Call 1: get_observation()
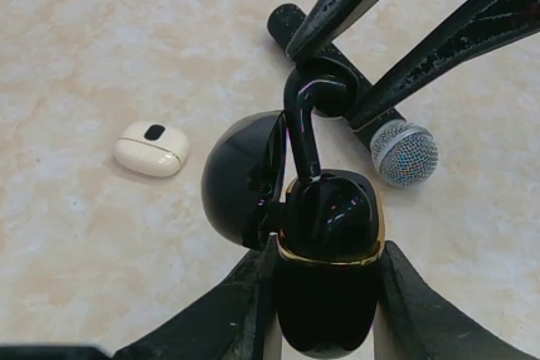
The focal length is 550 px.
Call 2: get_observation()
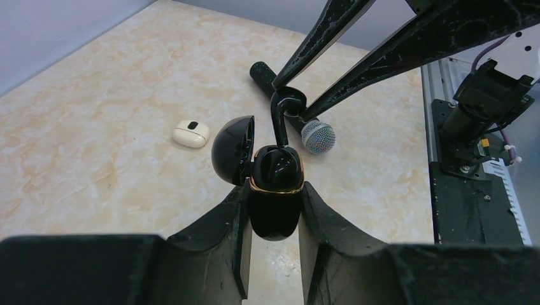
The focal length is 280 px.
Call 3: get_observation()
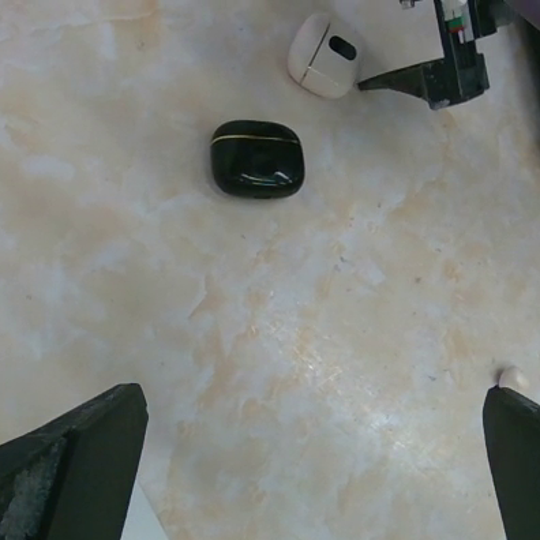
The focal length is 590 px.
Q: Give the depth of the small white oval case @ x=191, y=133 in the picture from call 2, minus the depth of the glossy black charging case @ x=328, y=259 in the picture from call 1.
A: 30.8 centimeters
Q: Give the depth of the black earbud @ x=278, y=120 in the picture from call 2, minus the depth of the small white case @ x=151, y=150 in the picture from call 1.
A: -27.0 centimeters
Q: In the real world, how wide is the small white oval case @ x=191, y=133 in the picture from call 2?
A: roughly 5.3 centimeters
